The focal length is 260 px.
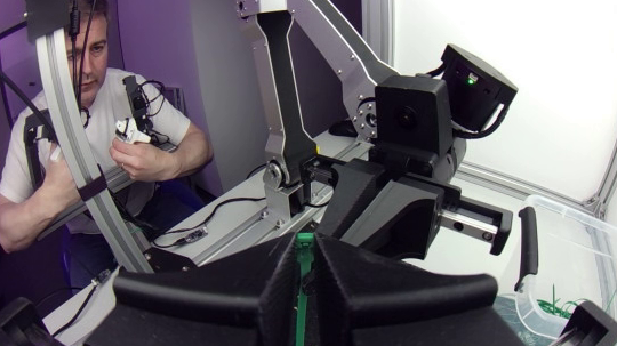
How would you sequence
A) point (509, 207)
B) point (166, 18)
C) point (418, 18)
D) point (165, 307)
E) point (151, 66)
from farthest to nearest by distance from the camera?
point (151, 66) > point (166, 18) > point (418, 18) > point (509, 207) > point (165, 307)

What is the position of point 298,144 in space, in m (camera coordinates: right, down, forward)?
(-0.016, -0.046, 0.421)

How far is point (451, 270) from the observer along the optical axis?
0.371 meters

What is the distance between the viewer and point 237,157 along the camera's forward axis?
1.560 m

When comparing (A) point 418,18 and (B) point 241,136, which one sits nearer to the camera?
(A) point 418,18

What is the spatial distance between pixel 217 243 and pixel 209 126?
106.9cm

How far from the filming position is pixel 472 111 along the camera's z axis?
0.165 m

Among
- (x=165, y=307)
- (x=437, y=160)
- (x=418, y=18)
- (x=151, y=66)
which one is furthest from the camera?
(x=151, y=66)

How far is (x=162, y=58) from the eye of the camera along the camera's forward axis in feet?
4.320

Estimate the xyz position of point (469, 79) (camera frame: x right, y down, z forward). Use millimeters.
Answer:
(119, -69, 157)

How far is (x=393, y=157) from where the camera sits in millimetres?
161

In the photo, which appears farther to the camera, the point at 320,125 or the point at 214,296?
the point at 320,125

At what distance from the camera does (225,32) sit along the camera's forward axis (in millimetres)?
1182

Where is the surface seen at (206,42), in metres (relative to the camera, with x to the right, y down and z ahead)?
(-0.520, -0.661, 1.128)

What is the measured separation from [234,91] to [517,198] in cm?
138.8

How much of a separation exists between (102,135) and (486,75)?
0.745 m

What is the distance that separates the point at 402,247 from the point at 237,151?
4.880ft

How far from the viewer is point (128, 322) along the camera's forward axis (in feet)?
0.105

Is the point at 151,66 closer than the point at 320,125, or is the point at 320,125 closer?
the point at 151,66

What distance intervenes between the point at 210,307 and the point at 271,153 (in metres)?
0.385

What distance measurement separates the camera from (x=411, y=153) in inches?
6.18

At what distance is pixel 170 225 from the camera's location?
76.3 cm

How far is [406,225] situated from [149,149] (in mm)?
517
